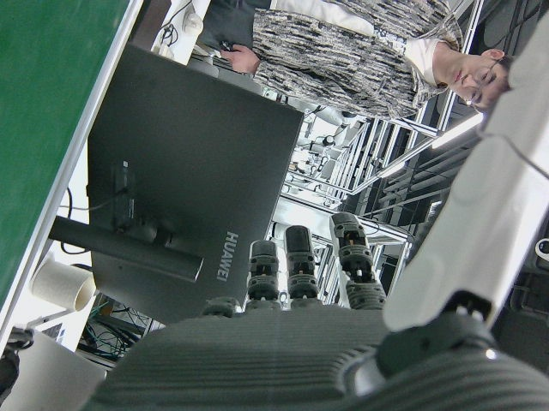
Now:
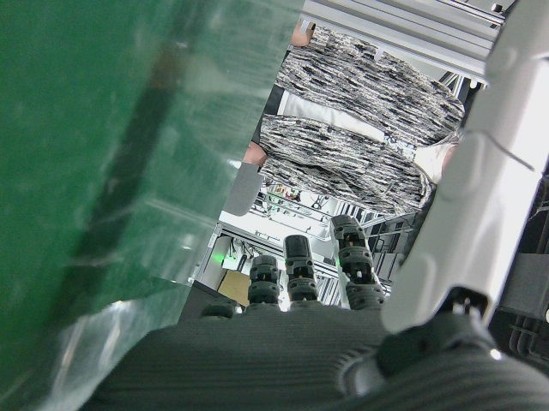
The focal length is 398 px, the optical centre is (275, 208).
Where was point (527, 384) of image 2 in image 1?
on the gripper
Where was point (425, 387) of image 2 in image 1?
on the gripper
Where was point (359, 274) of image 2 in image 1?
on the gripper
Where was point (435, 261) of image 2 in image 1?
moved
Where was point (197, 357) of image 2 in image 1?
on the gripper
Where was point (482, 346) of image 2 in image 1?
on the gripper
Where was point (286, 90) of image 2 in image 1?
out of view
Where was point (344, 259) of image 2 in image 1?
on the gripper
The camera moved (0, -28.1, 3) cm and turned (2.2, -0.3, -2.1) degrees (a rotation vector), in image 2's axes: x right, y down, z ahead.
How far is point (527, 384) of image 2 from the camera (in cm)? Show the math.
Match in image 1: it moves with the camera, so can't triangulate
Depth by eye ≈ 7.1 cm
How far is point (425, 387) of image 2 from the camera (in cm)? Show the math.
Match in image 1: it moves with the camera, so can't triangulate
Depth by eye ≈ 7.1 cm
